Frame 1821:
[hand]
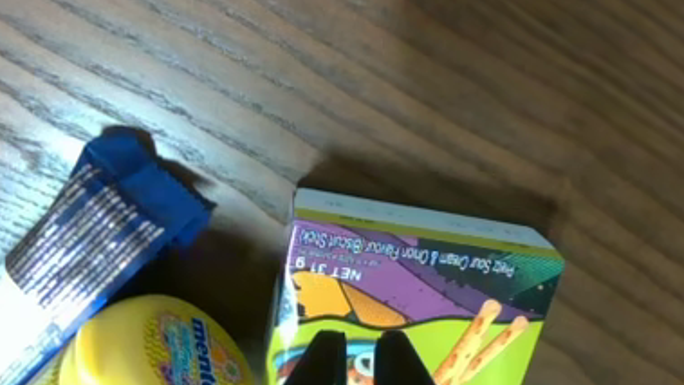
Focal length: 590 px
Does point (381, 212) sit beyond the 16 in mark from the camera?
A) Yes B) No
B
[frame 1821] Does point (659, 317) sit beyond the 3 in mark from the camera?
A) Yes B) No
A
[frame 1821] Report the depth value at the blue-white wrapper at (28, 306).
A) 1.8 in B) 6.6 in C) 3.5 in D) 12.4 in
B
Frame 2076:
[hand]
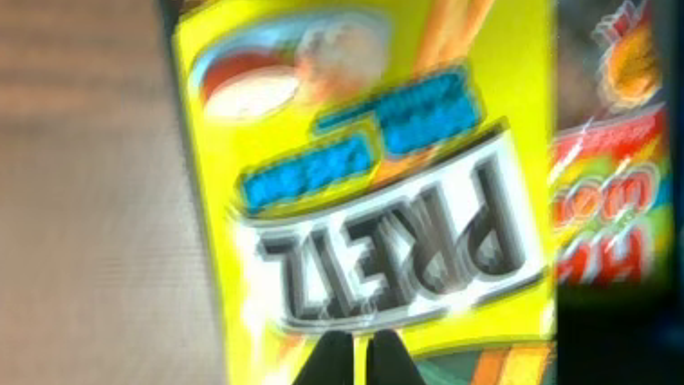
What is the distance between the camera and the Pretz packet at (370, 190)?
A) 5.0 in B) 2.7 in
A
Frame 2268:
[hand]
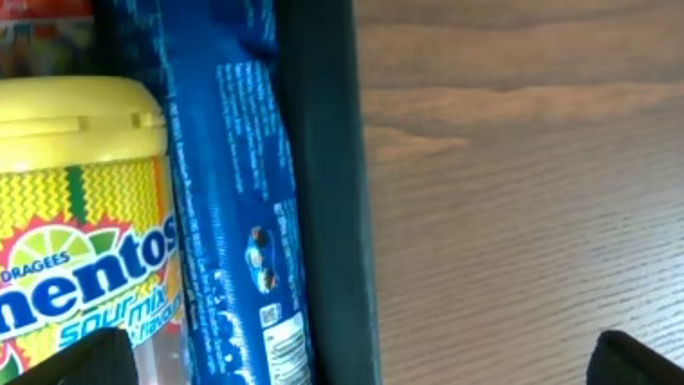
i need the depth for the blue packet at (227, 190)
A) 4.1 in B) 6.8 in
B
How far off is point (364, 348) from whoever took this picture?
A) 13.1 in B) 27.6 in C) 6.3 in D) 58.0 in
C
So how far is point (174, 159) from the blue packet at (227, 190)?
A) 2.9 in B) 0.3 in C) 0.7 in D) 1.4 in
C
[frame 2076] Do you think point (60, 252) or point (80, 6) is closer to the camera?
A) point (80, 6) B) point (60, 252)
A
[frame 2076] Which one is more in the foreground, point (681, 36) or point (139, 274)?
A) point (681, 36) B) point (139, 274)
A
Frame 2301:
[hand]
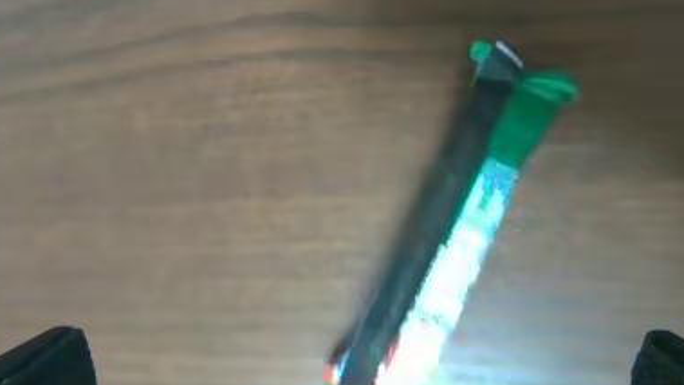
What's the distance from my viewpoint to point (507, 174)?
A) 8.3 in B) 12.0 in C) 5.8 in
A
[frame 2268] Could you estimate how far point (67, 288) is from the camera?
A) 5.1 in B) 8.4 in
A
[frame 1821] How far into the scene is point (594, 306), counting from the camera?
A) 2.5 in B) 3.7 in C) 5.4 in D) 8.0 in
D
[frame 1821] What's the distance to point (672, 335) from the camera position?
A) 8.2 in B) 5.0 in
A
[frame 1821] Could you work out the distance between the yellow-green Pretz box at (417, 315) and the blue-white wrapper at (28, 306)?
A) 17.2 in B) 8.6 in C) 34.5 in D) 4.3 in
D
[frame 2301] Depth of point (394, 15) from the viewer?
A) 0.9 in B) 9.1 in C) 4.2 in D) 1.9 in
B
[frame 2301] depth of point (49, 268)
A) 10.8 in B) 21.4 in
A
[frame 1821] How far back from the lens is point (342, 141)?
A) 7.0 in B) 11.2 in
A
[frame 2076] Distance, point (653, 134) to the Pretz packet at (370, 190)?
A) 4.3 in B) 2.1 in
A
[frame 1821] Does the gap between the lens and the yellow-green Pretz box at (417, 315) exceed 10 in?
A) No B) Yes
A
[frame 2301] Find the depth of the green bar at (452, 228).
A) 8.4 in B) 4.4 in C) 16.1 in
A
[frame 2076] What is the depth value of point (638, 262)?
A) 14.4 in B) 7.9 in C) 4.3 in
B
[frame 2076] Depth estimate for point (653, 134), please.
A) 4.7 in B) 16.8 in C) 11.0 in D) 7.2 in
D
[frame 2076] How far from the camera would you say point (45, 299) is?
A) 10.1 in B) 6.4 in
A
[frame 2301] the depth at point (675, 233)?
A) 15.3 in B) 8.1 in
B
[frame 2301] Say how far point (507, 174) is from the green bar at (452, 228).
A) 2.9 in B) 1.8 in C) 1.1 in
C
